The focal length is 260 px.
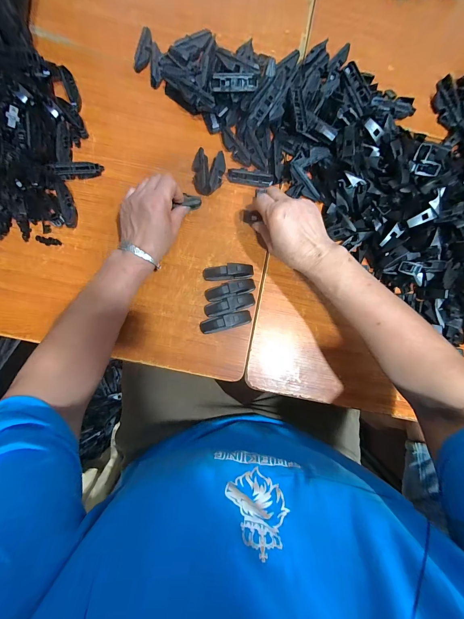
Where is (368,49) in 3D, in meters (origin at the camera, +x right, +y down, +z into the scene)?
(0.265, -0.504, 0.499)

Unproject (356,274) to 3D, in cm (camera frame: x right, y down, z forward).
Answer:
(14.8, -4.1, 30.7)

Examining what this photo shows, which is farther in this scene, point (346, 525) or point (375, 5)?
point (375, 5)

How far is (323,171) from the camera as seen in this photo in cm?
42.6

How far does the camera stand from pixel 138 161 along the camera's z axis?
434 mm

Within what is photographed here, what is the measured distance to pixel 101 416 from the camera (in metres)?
0.855

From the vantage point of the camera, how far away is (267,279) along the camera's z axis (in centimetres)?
41.1

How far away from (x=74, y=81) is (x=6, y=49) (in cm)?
8.8

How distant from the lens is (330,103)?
0.426 m

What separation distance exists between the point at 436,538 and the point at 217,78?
1.964 feet

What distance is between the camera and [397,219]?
0.395m

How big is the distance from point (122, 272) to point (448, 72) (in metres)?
0.707

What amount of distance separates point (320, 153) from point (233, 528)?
19.64 inches

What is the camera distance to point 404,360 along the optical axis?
0.276 metres

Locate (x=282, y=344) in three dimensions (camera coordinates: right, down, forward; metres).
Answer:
(0.078, 0.054, 0.397)

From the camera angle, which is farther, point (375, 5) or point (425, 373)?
point (375, 5)

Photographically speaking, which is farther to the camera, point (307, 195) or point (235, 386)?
point (235, 386)

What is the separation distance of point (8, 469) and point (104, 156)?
44.1 cm

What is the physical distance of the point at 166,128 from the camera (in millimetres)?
446

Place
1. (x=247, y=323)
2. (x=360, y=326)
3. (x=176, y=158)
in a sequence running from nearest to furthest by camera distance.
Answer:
(x=360, y=326), (x=247, y=323), (x=176, y=158)

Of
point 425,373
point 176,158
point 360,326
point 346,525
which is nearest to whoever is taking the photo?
point 346,525

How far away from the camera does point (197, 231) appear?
16.36 inches

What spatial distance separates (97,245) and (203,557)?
40.4 cm
